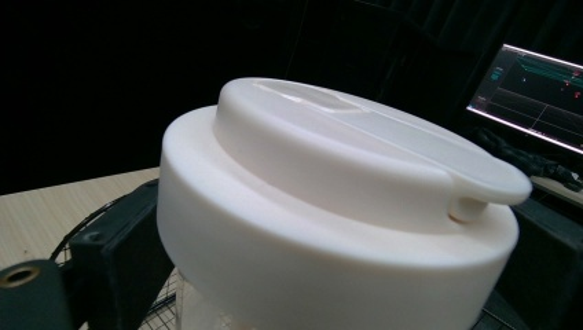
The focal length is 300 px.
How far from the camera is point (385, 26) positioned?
134.1 centimetres

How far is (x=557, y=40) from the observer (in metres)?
1.41

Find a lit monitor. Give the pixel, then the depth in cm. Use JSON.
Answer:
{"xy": [536, 103], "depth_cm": 143.3}

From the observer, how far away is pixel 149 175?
53.9 cm

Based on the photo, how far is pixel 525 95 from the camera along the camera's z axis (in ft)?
4.76

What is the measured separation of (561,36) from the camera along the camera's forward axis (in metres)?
1.40

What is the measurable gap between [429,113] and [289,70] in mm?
734

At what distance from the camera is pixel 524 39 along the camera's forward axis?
1.46 meters

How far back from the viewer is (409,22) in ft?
4.43

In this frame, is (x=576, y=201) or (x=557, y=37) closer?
(x=576, y=201)

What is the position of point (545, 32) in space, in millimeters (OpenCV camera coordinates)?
(1218, -636, 1425)

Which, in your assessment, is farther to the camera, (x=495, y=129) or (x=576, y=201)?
(x=495, y=129)

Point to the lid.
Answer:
[330, 200]

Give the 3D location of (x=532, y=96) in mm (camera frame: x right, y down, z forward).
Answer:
(1172, -329, 1438)

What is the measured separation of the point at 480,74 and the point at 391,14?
0.56 m

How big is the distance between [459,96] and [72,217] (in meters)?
1.49

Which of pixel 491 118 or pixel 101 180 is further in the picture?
pixel 491 118

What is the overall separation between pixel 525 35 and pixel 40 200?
1953 millimetres

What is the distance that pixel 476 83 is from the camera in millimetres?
1476
